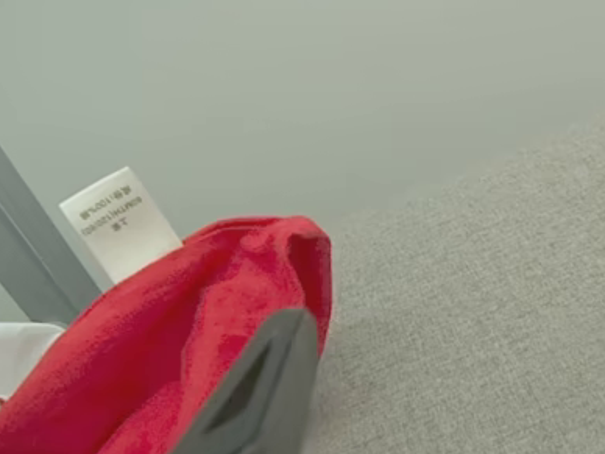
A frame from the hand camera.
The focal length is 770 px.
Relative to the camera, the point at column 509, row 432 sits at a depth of 23.5 cm.
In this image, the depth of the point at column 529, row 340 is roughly 26.7 cm.
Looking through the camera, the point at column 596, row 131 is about 40.6 cm away.
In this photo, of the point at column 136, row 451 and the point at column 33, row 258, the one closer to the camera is the point at column 136, row 451.
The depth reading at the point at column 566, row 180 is 36.3 cm.
